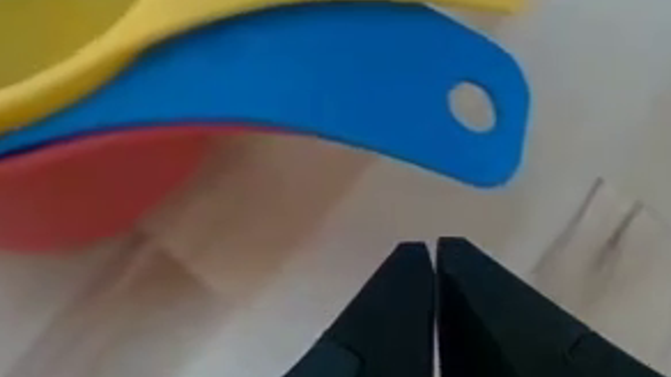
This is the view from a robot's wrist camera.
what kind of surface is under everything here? It's a pale surface with a light wood-look pattern.
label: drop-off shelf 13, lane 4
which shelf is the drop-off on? The drop-off is on shelf 13.
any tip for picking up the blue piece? Grip it by the flat handle near the end with the hole, and close gently so it doesn't slip.
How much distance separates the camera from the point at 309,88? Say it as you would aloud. thirteen centimetres
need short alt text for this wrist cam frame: Gripper near colorful plastic scoops
